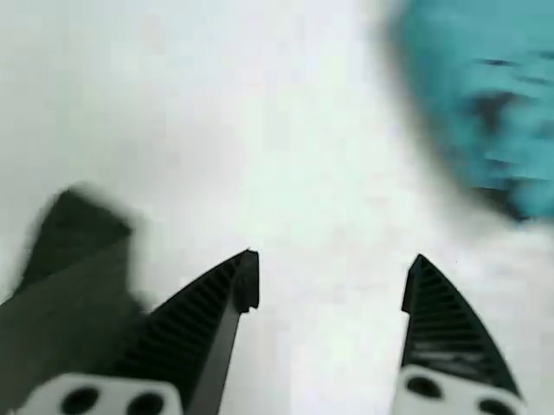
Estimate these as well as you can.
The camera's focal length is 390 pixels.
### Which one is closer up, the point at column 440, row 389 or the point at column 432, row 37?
the point at column 440, row 389

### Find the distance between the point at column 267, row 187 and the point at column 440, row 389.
184 mm

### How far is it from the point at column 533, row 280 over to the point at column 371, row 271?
95 mm

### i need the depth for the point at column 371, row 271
247 mm

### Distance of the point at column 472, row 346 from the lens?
88 mm

